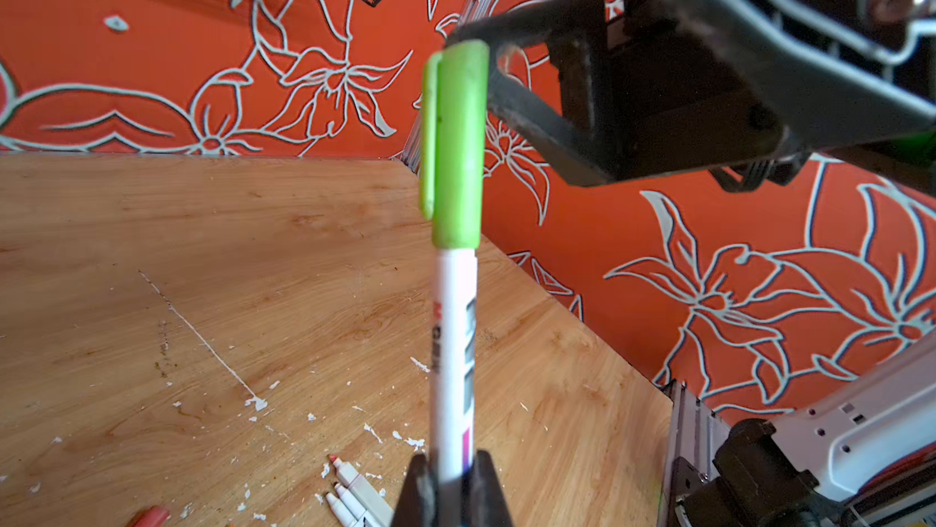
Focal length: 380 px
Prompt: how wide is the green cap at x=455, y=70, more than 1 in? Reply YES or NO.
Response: NO.

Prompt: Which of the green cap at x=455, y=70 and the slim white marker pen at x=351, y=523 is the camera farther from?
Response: The slim white marker pen.

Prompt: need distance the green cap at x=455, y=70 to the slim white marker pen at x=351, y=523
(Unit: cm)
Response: About 30.3 cm.

